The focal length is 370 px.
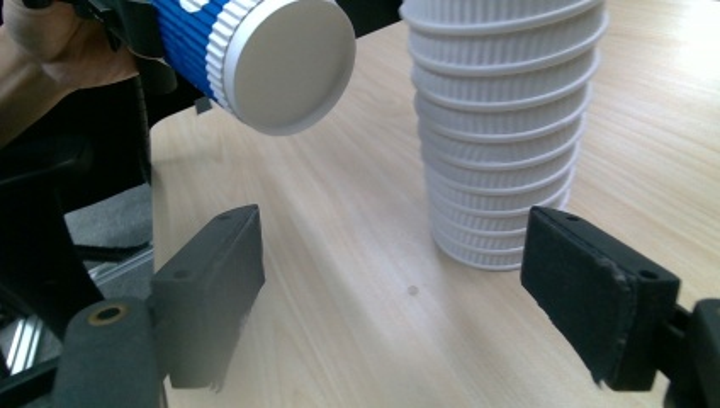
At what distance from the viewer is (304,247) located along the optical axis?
0.844 ft

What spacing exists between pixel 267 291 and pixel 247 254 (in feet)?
0.52

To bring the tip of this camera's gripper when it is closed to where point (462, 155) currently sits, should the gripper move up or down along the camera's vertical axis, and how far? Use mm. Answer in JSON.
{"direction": "up", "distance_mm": 28}

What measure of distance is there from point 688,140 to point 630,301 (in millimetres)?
263

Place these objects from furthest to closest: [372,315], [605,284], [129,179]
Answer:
1. [129,179]
2. [372,315]
3. [605,284]

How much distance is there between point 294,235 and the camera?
26.8 cm

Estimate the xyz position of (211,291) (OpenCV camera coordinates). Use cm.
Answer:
(-2.7, 1.6, 6.8)

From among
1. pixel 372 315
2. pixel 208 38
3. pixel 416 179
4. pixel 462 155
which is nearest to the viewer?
pixel 208 38

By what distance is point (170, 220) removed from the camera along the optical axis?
0.32 m

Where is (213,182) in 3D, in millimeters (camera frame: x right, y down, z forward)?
(-136, -19, 344)

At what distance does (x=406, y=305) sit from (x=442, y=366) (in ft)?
0.13

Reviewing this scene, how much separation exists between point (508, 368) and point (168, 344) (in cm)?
15.6

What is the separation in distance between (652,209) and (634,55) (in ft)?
0.67

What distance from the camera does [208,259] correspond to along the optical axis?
0.07 metres

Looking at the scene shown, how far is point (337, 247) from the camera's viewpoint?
25.1 centimetres

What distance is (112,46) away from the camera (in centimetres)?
21.9

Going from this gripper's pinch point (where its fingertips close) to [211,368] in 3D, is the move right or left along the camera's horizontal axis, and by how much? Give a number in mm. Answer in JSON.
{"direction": "left", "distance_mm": 37}

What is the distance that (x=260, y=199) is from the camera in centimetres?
30.7

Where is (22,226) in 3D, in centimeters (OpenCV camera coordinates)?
(-33.5, 2.3, 36.5)

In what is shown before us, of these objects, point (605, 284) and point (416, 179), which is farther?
point (416, 179)

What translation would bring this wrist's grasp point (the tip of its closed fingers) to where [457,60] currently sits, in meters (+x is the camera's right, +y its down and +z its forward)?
(0.028, -0.060, 0.025)

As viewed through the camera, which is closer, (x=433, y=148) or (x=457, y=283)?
(x=433, y=148)

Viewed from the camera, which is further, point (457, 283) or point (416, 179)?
point (416, 179)

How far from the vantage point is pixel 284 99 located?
5.71 inches

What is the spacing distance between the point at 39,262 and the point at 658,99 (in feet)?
1.97

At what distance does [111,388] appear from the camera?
4.7 cm

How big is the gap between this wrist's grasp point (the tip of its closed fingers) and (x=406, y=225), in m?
0.14
